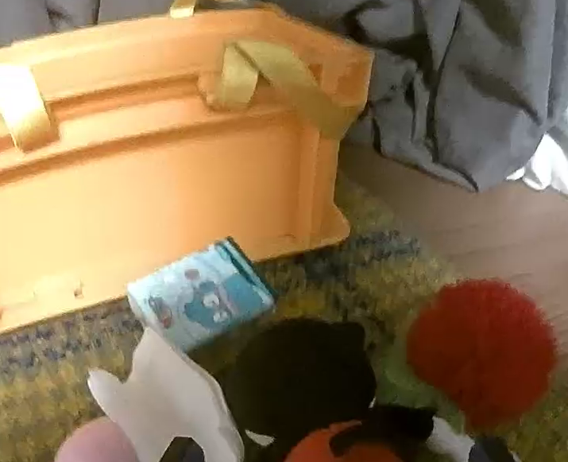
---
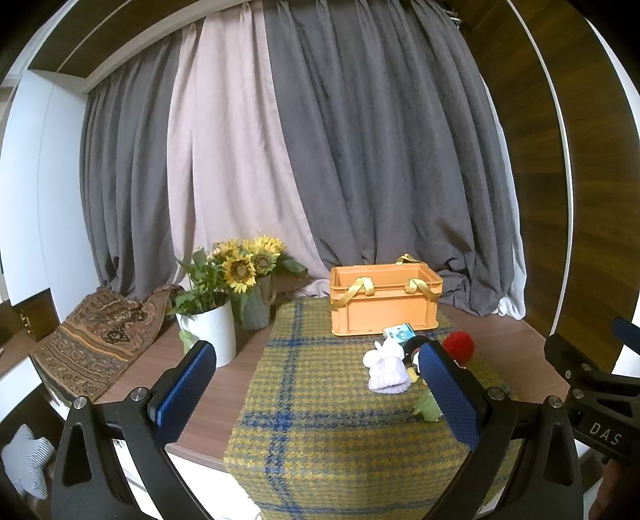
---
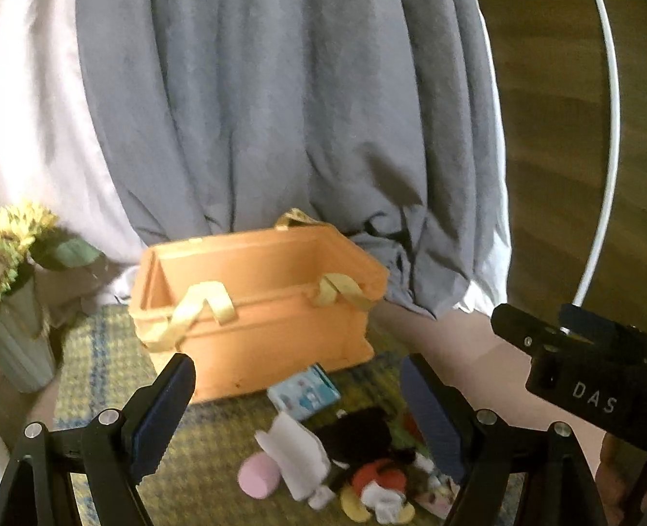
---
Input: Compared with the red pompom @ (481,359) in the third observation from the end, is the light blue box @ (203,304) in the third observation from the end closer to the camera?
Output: no
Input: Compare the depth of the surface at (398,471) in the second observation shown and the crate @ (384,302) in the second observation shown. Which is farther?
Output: the crate @ (384,302) in the second observation shown
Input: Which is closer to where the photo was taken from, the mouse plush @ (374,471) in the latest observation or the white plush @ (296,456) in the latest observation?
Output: the mouse plush
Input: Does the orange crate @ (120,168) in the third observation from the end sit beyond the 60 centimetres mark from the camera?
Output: no
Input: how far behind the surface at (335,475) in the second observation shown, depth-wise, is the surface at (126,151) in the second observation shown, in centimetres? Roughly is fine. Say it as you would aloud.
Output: forty-two centimetres
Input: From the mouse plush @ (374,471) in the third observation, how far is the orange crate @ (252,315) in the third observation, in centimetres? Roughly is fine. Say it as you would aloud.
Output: nineteen centimetres
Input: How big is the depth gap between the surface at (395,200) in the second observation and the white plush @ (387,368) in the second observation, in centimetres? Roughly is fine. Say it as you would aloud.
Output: twenty-nine centimetres
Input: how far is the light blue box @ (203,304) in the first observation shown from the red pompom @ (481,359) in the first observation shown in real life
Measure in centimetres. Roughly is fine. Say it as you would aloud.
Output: fifteen centimetres
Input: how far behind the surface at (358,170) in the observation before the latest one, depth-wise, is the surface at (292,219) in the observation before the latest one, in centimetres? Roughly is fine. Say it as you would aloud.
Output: twelve centimetres
